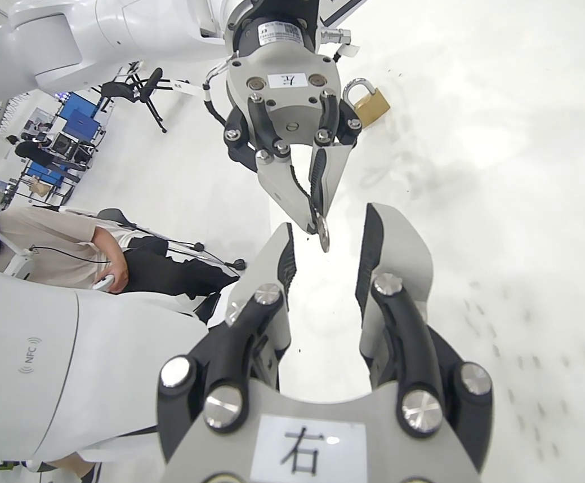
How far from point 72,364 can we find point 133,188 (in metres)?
3.899

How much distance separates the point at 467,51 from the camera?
266 mm

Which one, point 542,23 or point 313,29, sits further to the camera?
point 542,23

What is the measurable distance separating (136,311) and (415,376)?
43.4cm

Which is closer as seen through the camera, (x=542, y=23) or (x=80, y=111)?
(x=542, y=23)

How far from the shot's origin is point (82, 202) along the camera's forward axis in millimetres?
4463

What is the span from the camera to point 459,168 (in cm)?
23.6

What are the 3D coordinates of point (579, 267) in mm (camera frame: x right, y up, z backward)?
(192, -18, -160)

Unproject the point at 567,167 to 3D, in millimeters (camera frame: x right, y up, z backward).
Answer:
(208, 55, -179)

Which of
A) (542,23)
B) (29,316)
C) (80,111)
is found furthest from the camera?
(80,111)

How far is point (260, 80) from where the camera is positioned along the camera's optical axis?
15.6 cm

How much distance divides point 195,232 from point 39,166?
434.0 centimetres

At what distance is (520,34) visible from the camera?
23.0 centimetres

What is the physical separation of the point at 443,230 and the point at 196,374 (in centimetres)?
22.9

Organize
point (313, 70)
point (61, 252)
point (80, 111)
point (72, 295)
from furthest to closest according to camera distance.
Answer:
1. point (80, 111)
2. point (61, 252)
3. point (72, 295)
4. point (313, 70)

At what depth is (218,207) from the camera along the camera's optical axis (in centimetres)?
208.8

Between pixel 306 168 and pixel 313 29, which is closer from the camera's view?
pixel 313 29

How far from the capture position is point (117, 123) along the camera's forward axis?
4.837 m

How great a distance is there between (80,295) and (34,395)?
5.14 inches

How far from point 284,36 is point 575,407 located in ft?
0.956

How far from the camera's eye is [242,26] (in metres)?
0.177

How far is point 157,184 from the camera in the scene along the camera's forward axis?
10.345ft

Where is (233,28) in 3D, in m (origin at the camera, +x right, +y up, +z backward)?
(-0.042, 0.151, -0.182)
